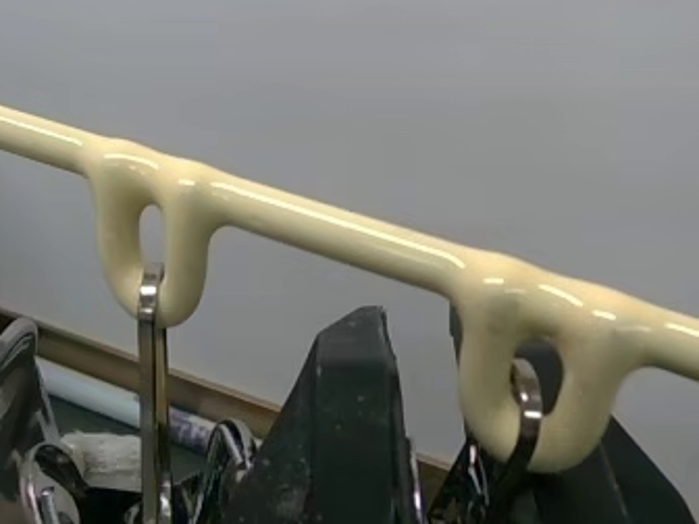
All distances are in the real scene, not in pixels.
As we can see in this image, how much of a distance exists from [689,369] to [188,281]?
50 millimetres

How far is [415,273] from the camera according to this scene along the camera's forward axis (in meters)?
0.07

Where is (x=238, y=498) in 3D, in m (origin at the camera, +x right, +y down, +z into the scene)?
(-0.009, 0.020, 0.070)

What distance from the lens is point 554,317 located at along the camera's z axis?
0.07 metres

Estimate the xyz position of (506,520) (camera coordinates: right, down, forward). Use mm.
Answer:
(14, 22, 71)

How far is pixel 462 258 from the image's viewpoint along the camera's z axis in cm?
7.3

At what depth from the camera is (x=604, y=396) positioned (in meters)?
0.07

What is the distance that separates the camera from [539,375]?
0.07 meters

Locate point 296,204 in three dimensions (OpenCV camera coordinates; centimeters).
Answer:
(-0.5, -0.6, 7.9)

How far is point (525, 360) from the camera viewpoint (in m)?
0.07

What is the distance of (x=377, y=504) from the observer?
0.214 ft

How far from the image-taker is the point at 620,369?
6.7 centimetres

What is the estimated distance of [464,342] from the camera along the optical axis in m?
0.07
